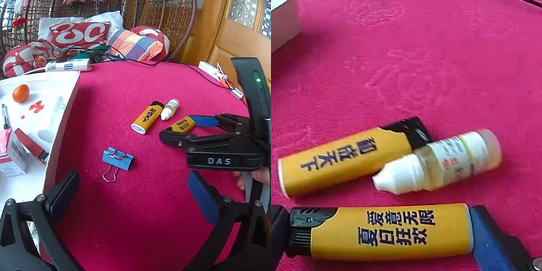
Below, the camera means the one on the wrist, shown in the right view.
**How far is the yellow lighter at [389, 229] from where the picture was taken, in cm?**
Maybe 10.7 centimetres.

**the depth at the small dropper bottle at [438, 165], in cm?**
Its depth is about 12.3 centimetres.

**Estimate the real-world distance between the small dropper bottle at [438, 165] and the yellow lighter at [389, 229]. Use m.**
Best guess: 0.037 metres.

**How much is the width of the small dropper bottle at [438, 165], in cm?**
Roughly 2.2 centimetres.

